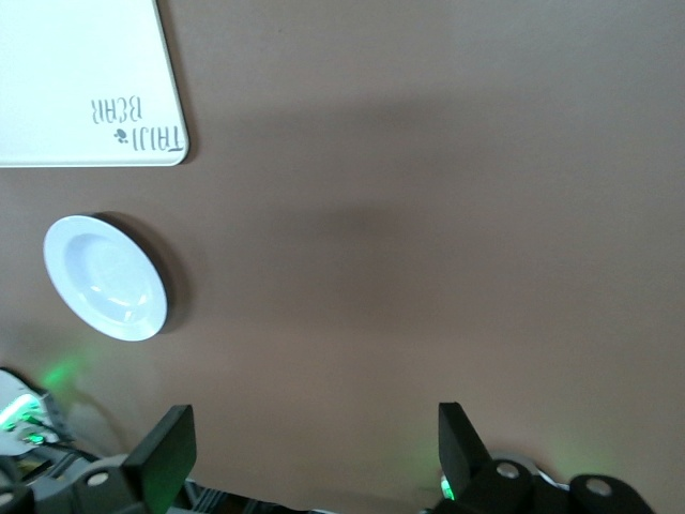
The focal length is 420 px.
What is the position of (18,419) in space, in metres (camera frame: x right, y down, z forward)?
(-0.703, 0.346, 0.885)

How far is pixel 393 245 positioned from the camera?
0.498 m

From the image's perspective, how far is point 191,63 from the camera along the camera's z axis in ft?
1.545

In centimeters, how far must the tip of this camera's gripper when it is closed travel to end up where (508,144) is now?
34.7

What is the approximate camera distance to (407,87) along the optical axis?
0.414 meters

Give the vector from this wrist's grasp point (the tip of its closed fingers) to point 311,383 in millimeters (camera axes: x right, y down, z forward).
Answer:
(-41, 135, 482)

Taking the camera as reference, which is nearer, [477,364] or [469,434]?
[469,434]

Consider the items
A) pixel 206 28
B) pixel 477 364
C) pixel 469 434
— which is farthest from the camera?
pixel 477 364

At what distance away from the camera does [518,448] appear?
58.0cm

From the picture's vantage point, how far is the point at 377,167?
0.461m

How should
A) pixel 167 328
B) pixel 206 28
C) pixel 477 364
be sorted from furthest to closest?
pixel 167 328
pixel 477 364
pixel 206 28

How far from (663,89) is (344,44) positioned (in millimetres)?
290

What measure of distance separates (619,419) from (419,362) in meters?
0.253

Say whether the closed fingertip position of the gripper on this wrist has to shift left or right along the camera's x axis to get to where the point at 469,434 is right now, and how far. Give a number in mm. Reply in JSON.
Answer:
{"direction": "right", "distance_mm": 48}

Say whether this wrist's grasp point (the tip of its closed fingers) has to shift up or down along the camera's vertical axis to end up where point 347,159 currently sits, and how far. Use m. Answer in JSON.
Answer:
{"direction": "up", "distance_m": 0.172}

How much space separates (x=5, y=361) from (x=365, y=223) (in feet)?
3.014

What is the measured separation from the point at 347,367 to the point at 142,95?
0.451 m

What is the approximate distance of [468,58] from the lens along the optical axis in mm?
387

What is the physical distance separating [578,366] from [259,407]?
496 millimetres

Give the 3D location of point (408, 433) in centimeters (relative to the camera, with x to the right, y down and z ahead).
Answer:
(9.7, 26.7, 63.1)

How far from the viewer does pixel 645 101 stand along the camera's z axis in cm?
36.1

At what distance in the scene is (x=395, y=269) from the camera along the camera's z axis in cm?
51.1

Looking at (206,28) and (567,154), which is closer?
(567,154)

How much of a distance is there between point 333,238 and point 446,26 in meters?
0.258

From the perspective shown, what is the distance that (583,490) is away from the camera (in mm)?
94

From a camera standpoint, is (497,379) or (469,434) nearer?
(469,434)

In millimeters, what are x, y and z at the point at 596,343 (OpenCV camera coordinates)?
(291, 98, 475)
